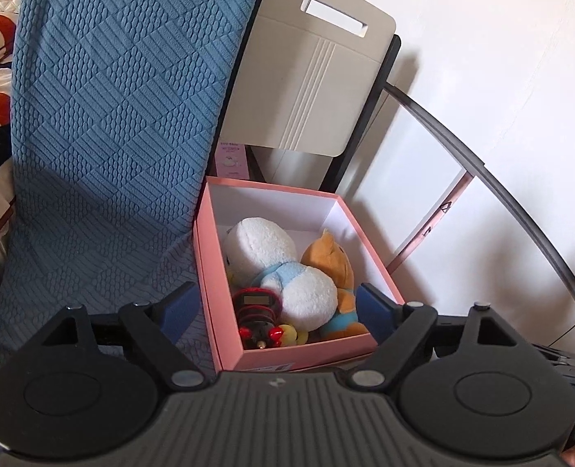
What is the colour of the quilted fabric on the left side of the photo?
Greyish blue
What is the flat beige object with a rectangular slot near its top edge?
It appears to be a beige plastic panel with a cut-out handle, resembling the back of a folding chair.
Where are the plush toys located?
The plush toys are inside the open box.
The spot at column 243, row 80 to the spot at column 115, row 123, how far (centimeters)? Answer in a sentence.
From the spot at column 243, row 80 to the spot at column 115, row 123 it is 22.9 centimetres.
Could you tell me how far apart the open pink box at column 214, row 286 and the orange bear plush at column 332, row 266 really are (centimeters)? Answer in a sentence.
Going straight from the open pink box at column 214, row 286 to the orange bear plush at column 332, row 266 covers 20.0 centimetres.
